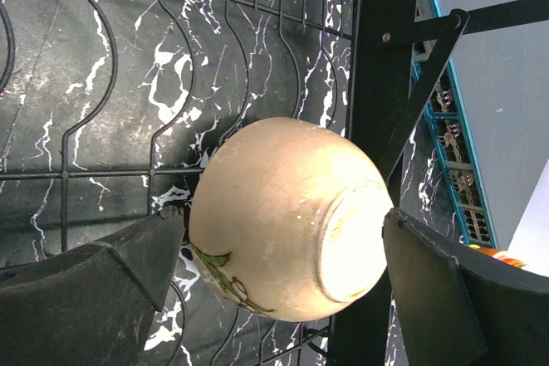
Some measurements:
what sideways move puts the gripper in line with the beige bowl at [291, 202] in metres?
0.005 right
